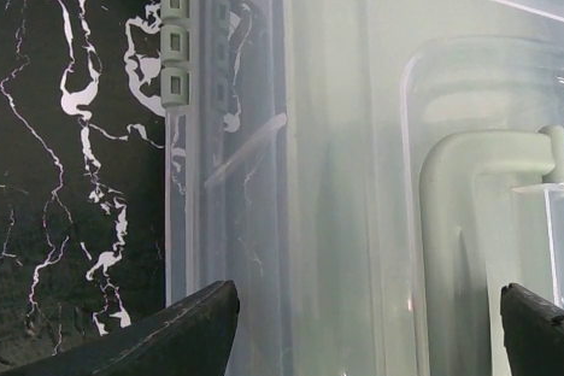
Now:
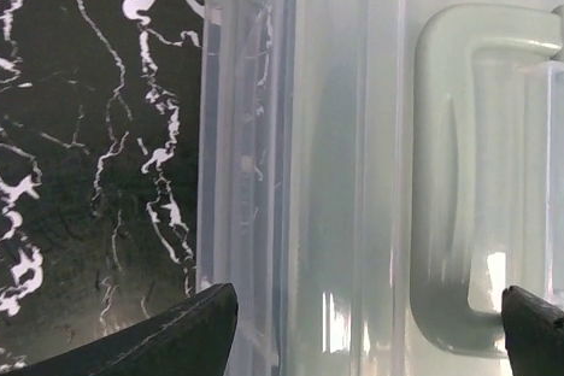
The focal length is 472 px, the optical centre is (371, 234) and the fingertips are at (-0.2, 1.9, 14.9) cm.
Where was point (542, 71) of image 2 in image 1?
[539, 193]
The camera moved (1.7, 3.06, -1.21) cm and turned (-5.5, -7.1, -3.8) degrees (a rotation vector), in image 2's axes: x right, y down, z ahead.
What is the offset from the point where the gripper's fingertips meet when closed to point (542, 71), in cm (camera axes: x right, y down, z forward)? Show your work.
Match in image 1: (539, 193)
Lens distortion: small
Without the rotation = (539, 193) rotated by (5.5, 7.1, 3.8) degrees = (615, 157)
Disparity in y = 157 - 71 = 86 px
Pixels from centre = 157 - 234 = -77 px
Depth = (focal length · move down - pixels from centre · move ahead) / disparity = (472 · 3.06 - (-77) · (-1.21)) / 86 = (1444.32 - 93.17) / 86 = 1351.15 / 86 = 15.7 cm
Right of the camera = (x - centre x) · depth / focal length = (542 - 371) · 15.7 / 472 = 5.7 cm
Down from the camera = (y - centre y) · depth / focal length = (71 - 234) · 15.7 / 472 = -5.4 cm
From the fingertips = (right, down, depth) - fingertips = (5.7, -5.4, 15.7) - (-0.2, 1.9, 14.9) = (5.9, -7.3, 0.8) cm
Between the fingers? no
